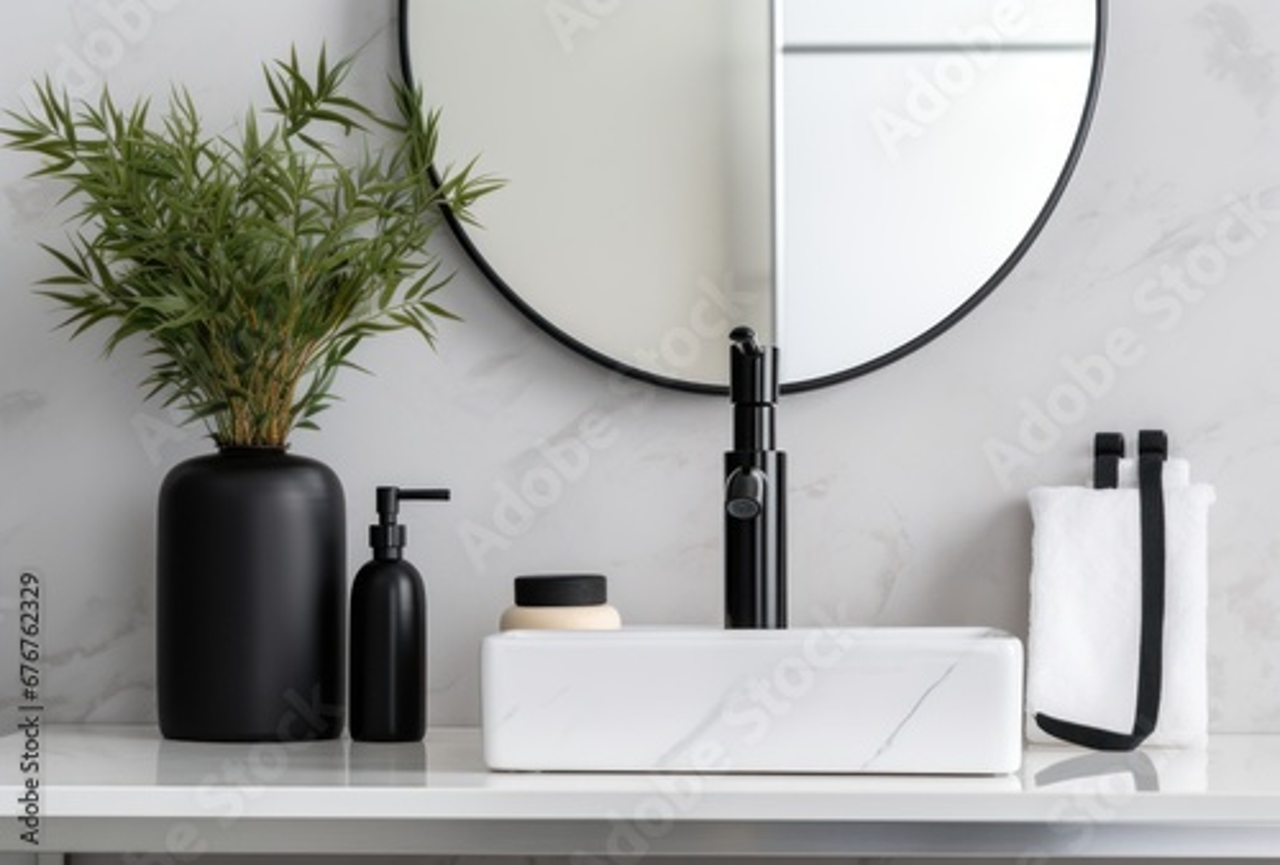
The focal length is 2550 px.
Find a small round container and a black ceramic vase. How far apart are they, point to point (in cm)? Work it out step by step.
Small round container: at (561, 602), depth ≈ 190.6 cm
Black ceramic vase: at (252, 600), depth ≈ 192.2 cm
Difference across the image ≈ 23.4 cm
Depth difference = 192.2 - 190.6 = 1.6 cm
Total distance = sqrt(difference across the image^2 + depth difference^2) = sqrt(23.4^2 + 1.6^2) = 23.5 cm
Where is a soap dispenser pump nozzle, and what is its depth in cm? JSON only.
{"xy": [390, 513], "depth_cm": 194.2}
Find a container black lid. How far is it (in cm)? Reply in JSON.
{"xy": [561, 589], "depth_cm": 191.0}
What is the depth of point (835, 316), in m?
2.06
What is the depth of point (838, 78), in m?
2.07
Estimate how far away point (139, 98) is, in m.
2.11
